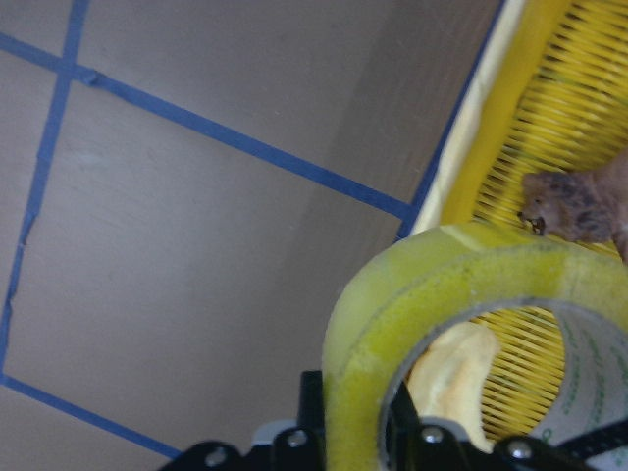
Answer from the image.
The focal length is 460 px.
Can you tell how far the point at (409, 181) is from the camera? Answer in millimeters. Around 278 millimeters.
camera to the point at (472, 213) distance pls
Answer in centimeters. I'd say 26.7 centimeters.
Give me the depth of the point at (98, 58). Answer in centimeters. 28.2 centimeters from the camera.
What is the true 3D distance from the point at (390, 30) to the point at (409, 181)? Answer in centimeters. I'd say 8.7 centimeters.
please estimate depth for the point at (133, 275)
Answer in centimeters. Its depth is about 31.5 centimeters.
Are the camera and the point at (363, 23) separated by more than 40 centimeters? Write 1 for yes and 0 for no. 0
